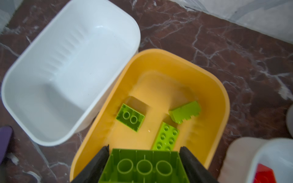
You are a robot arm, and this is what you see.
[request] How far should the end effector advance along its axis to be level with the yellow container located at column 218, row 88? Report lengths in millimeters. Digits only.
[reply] 75
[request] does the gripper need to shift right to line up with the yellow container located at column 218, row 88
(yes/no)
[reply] Yes.
